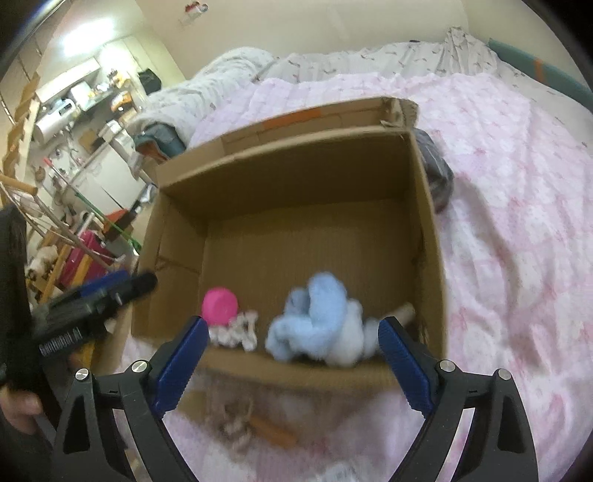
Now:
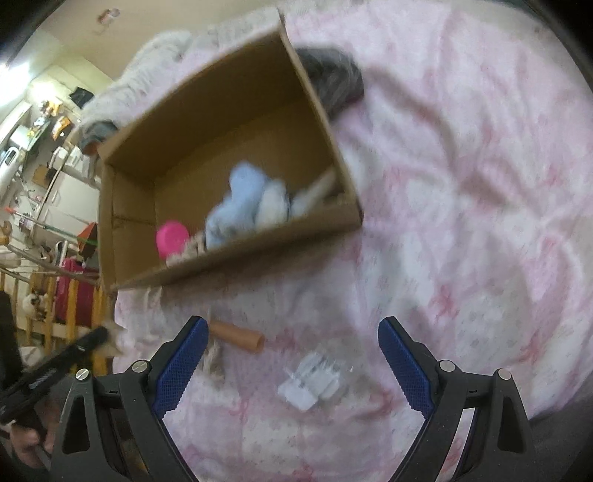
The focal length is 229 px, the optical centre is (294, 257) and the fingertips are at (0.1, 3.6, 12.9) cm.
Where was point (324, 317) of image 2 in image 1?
[361, 438]
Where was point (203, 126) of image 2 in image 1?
[284, 194]
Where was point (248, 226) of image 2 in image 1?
[322, 354]
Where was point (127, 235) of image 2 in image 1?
[168, 281]
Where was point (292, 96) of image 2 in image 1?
[388, 195]
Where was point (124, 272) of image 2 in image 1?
[158, 324]
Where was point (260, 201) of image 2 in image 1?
[340, 330]
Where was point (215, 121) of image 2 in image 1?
[300, 193]
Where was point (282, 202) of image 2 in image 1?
[361, 337]
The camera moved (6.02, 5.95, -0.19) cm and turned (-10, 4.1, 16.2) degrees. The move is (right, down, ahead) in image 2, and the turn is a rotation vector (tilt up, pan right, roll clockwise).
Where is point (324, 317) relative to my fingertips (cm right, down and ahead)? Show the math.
Same point in image 1: (361, 438)
Lens distortion: too large to triangulate
Depth ≈ 17.0 cm
Right of the camera ≈ 2.3 cm
Down from the camera ≈ 4.6 cm
Offset = (right, down, depth) − fingertips = (2.3, 4.6, 17.0) − (0.1, 3.6, 12.9) = (2.2, 1.0, 4.1) cm
Between the fingers? no
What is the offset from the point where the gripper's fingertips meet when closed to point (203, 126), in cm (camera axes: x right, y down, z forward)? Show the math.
Same point in image 1: (284, 194)
Lens distortion: too large to triangulate
Depth ≈ 23.9 cm
Right of the camera ≈ -11.5 cm
Down from the camera ≈ -16.5 cm
Offset = (right, down, depth) − fingertips = (-11.5, -16.5, 23.9) − (0.1, 3.6, 12.9) = (-11.6, -20.1, 11.0) cm
Between the fingers? no
